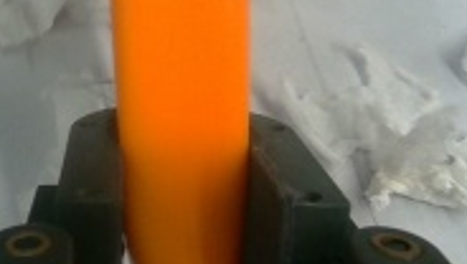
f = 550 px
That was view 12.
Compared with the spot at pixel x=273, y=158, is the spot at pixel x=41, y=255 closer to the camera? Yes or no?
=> yes
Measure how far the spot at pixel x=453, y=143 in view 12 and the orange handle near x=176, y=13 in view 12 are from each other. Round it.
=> ~16 cm
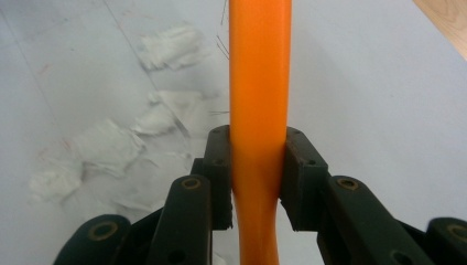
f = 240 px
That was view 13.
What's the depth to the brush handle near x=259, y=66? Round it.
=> ~8 cm
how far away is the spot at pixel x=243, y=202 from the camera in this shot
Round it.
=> ~9 cm
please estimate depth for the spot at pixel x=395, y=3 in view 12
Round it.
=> ~23 cm
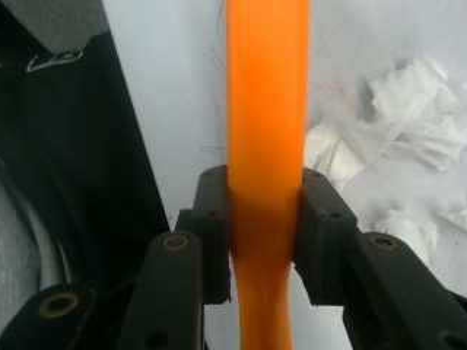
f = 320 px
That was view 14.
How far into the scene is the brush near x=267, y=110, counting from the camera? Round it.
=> ~8 cm
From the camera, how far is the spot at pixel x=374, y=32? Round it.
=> ~16 cm
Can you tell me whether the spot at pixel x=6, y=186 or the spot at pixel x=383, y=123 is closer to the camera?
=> the spot at pixel x=383, y=123
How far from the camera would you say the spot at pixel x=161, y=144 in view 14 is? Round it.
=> ~18 cm
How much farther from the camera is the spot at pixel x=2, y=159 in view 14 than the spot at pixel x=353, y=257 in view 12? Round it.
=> 19 cm
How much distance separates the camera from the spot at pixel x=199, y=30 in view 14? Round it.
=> ~17 cm
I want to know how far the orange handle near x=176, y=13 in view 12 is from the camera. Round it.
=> ~8 cm
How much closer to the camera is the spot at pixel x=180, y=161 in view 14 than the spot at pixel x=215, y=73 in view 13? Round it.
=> 6 cm
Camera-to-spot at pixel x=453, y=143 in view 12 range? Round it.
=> ~22 cm
